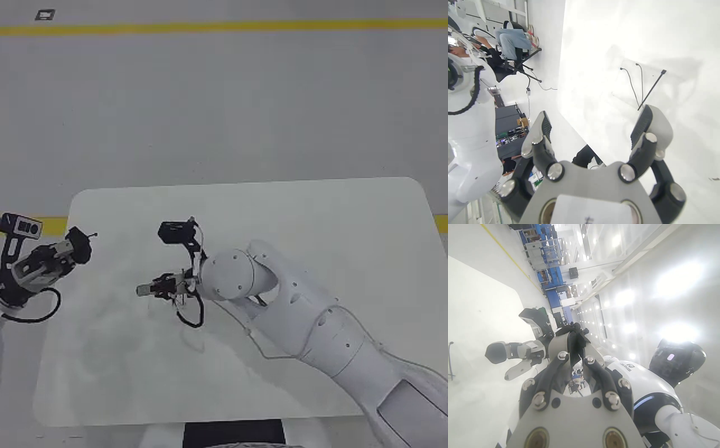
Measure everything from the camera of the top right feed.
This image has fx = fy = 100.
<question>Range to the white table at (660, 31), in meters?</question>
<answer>The camera is 0.152m from the white table at (660, 31).</answer>
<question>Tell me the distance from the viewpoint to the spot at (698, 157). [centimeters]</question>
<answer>The depth is 15.5cm.</answer>
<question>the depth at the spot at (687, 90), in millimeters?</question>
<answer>Looks like 146mm.</answer>
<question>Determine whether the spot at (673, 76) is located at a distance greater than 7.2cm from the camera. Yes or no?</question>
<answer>Yes.</answer>
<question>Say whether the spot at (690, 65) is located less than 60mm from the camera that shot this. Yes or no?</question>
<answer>No.</answer>
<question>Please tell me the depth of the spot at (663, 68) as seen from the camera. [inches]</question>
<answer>About 6.3in from the camera.</answer>
